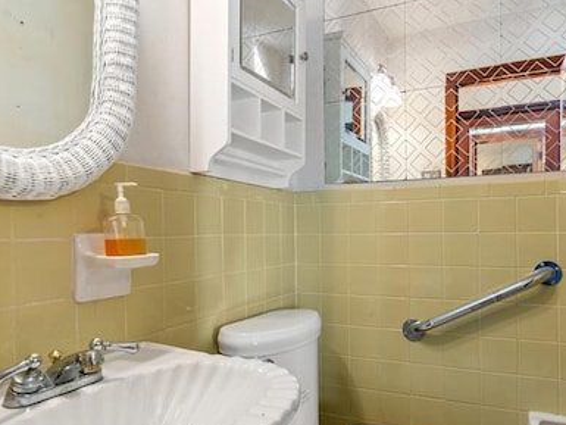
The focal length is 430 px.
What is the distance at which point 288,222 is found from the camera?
4.93 feet

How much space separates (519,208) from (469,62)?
19.2 inches

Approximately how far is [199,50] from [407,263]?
34.3 inches

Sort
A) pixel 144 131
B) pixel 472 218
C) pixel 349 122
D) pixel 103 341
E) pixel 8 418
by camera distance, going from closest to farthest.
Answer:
pixel 8 418 → pixel 103 341 → pixel 144 131 → pixel 472 218 → pixel 349 122

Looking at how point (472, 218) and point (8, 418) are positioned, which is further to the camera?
point (472, 218)

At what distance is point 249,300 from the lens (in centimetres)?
126

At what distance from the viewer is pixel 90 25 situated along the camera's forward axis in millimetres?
849

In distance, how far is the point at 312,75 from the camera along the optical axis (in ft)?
5.07

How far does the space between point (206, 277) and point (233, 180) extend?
28 centimetres

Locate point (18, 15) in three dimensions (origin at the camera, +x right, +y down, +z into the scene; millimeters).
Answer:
(-427, -319, 752)

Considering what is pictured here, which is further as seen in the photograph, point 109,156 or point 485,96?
point 485,96

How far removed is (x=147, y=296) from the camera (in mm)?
930

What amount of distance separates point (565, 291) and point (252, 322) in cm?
89

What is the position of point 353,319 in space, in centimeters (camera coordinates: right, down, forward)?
(24, 37, 143)

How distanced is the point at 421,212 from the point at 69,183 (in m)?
1.00

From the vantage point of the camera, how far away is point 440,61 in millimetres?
1374

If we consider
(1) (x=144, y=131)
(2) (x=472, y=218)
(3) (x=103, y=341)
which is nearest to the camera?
(3) (x=103, y=341)

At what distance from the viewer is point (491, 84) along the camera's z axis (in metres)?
1.30

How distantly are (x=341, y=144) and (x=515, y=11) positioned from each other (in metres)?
0.66

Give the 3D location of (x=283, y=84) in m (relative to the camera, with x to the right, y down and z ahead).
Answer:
(0.00, -0.38, 1.30)

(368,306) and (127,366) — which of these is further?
(368,306)

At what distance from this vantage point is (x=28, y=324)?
28.3 inches

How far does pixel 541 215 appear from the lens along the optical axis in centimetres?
119
